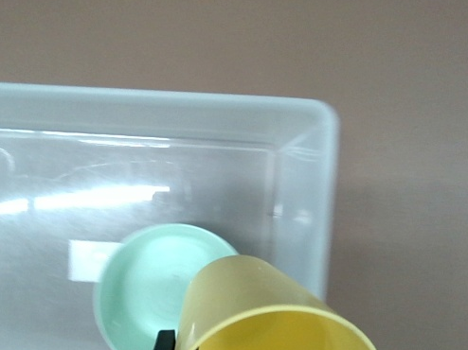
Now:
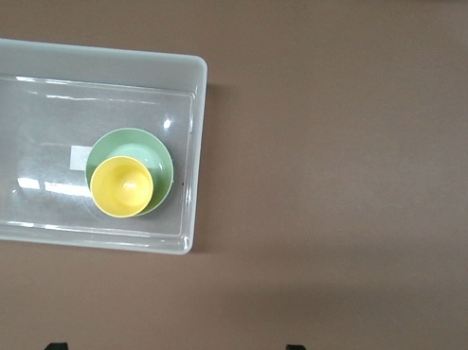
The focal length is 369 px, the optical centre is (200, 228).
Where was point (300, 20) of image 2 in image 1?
[453, 14]
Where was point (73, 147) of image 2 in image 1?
[73, 243]
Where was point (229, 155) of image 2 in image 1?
[334, 248]
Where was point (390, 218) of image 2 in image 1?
out of view
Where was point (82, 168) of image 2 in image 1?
[91, 278]
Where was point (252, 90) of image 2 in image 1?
[371, 138]
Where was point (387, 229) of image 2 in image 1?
out of view
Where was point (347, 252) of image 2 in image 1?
out of view
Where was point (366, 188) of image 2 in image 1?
out of view
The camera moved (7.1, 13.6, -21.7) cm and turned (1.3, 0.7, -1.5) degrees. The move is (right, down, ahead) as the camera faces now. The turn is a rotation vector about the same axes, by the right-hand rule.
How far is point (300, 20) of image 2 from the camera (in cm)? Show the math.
In image 1: (453, 14)
Lens distortion: small
Corrected for the turn = (453, 14) rotated by (-1.3, -0.7, 1.5) degrees = (449, 33)
Shift in x = 449 − 300 = 149 px
Pixels from centre = 449 − 200 = 249 px
Depth = (focal length × move right − pixels from centre × move ahead) / shift = (369 × 7.1 − 249 × (-21.7)) / 149 = (2619.9 − (-5403.3)) / 149 = 8023.2 / 149 = 53.8 cm
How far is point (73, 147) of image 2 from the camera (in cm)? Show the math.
In image 1: (73, 243)
Lens distortion: small
Corrected for the turn = (73, 243) rotated by (-1.3, -0.7, 1.5) degrees = (67, 248)
Shift in y = 248 − 147 = 101 px
Pixels from centre = 248 − 228 = 20 px
Depth = (focal length × move down − pixels from centre × move ahead) / shift = (369 × 13.6 − 20 × (-21.7)) / 101 = (5018.4 − (-434)) / 101 = 5452.4 / 101 = 54.0 cm
